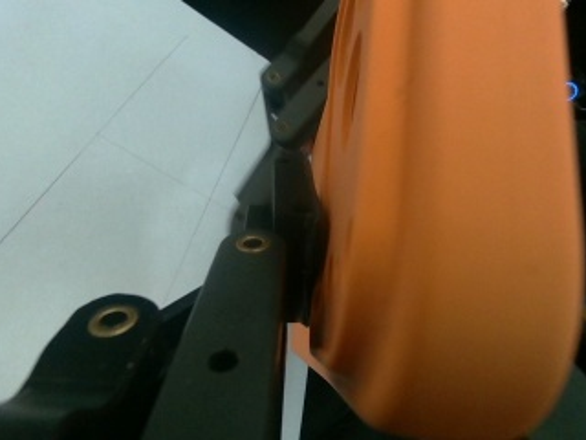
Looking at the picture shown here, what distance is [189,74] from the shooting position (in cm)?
37.9

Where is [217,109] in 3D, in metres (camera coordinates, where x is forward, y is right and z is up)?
(0.374, -0.072, 0.105)

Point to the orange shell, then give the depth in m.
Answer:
(455, 220), 0.051 m

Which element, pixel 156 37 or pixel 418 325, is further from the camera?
pixel 156 37

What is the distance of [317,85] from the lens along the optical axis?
15.4 centimetres

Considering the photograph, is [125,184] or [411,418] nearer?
[411,418]

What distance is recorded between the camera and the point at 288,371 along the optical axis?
0.266 metres

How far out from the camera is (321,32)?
0.525 feet

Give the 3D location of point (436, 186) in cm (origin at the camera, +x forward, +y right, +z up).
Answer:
(5.2, 1.9, 0.4)

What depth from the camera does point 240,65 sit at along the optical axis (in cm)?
44.2

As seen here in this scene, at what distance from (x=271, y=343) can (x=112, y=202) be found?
232 millimetres

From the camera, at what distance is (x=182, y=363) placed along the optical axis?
5.5cm

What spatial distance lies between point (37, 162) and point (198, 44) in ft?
0.774

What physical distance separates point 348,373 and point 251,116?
362 millimetres

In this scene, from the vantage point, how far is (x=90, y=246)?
0.234 m

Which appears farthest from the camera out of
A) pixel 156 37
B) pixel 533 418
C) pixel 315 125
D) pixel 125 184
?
pixel 156 37

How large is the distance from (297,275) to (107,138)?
244 mm

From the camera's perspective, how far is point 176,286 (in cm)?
25.2
